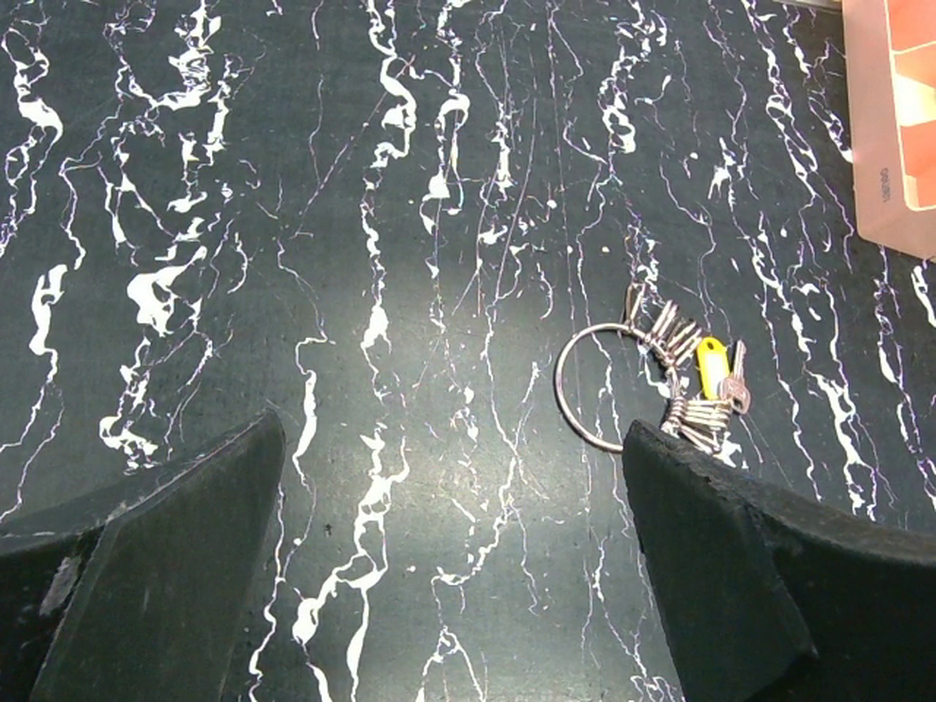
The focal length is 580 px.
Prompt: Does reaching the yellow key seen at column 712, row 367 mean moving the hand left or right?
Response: right

